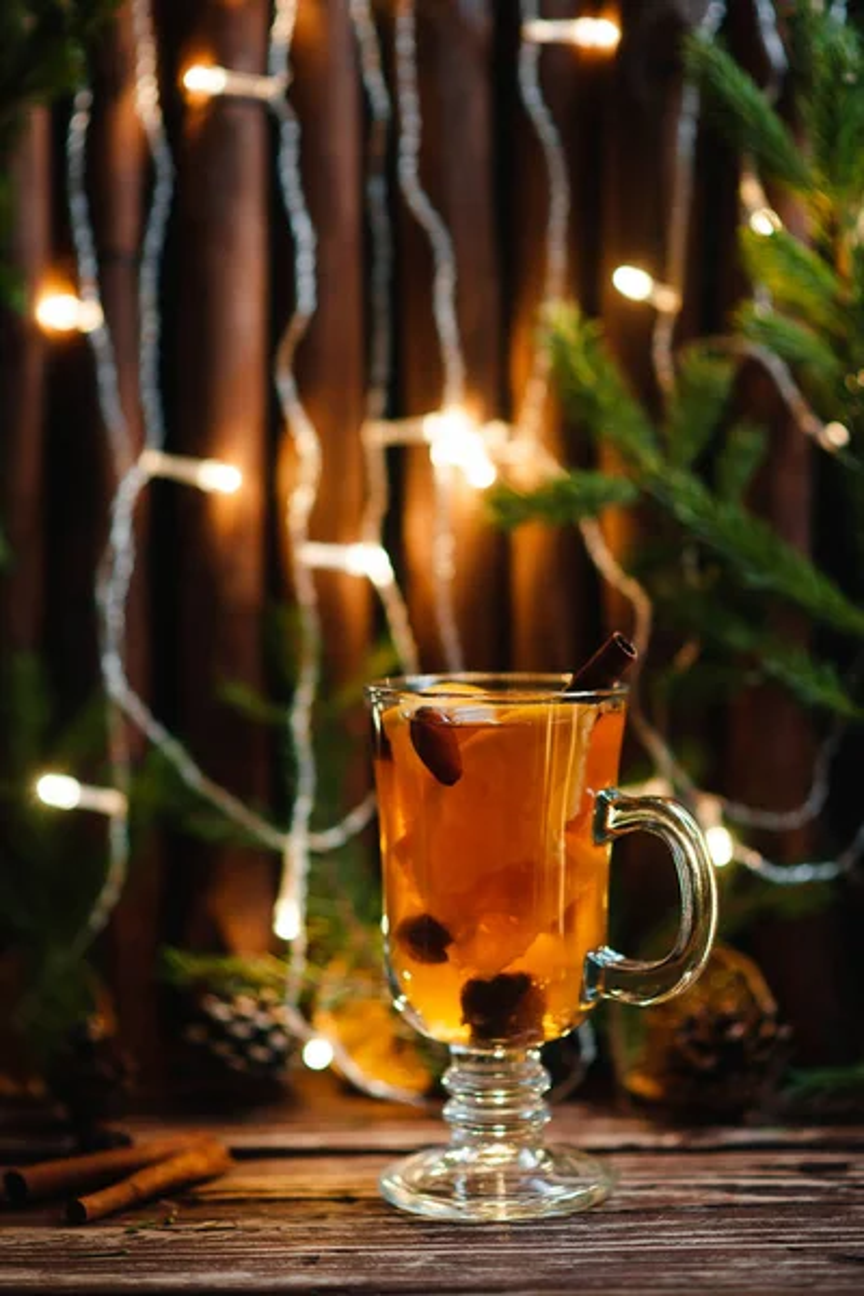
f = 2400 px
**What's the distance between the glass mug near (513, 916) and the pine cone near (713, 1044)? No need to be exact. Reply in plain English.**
Measured in 3D, the distance from the glass mug near (513, 916) to the pine cone near (713, 1044) is 5 inches.

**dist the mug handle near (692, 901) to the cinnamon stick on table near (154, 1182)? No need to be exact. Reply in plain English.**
The Euclidean distance from the mug handle near (692, 901) to the cinnamon stick on table near (154, 1182) measures 7 inches.

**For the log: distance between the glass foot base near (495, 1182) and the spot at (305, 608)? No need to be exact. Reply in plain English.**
The spot at (305, 608) lies at a distance from the glass foot base near (495, 1182) of about 9 inches.

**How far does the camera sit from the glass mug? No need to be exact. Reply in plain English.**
From where the picture was taken, the glass mug is about 26 inches away.

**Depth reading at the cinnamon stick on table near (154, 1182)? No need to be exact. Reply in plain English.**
The cinnamon stick on table near (154, 1182) has a depth from the camera of 26 inches.

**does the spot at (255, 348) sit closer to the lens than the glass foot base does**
no

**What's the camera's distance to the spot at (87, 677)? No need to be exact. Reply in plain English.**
In this image, the depth of the spot at (87, 677) is roughly 31 inches.

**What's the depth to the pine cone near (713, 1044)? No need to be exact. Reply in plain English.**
From where the picture was taken, the pine cone near (713, 1044) is about 29 inches away.

